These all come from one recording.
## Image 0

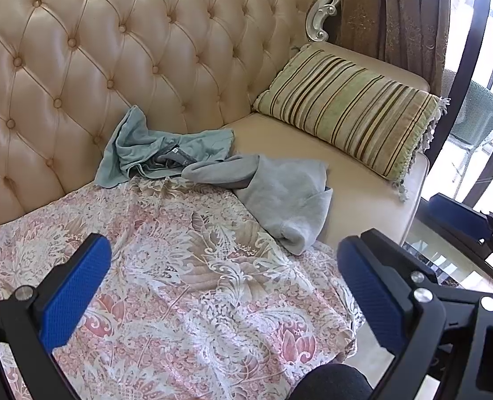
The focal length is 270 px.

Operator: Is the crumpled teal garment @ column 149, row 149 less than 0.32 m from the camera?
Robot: No
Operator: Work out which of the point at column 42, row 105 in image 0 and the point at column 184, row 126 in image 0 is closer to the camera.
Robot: The point at column 42, row 105 in image 0
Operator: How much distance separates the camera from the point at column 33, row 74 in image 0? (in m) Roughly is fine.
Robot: Around 0.40 m
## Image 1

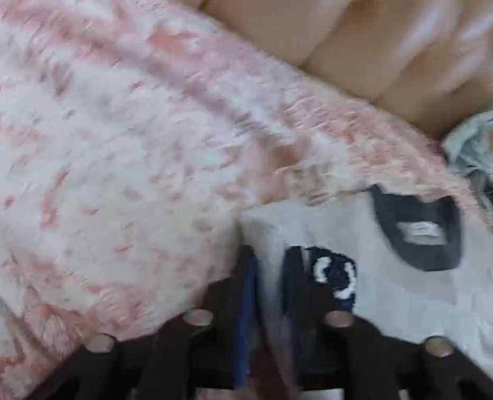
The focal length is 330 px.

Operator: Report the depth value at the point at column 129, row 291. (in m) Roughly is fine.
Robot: Around 0.10 m
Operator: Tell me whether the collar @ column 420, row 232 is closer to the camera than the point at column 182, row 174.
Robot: No
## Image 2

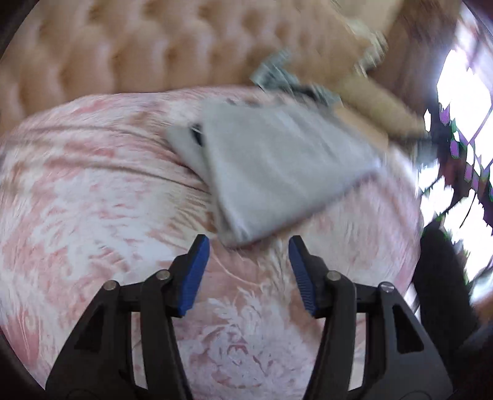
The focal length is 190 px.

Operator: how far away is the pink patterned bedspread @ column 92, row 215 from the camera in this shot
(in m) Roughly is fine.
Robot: Around 0.12 m
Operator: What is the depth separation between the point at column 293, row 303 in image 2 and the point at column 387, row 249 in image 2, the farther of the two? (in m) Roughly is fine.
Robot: Around 0.06 m
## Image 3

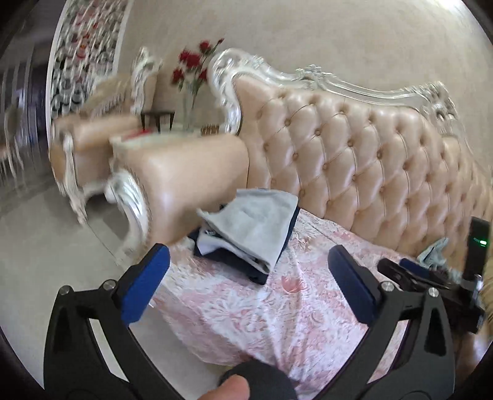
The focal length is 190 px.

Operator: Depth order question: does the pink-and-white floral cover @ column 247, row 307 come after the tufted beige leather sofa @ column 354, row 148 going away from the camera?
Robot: No
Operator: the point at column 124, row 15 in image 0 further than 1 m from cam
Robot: No
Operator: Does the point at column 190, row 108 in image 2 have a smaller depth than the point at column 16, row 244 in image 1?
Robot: No
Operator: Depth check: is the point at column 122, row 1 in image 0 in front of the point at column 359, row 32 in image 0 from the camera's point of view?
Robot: Yes
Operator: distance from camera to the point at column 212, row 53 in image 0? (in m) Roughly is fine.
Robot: Around 0.68 m
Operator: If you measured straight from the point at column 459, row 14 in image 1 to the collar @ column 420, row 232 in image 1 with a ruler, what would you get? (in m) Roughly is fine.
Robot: Around 0.28 m
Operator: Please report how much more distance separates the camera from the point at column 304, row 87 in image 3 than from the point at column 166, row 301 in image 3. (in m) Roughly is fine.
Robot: Around 0.45 m
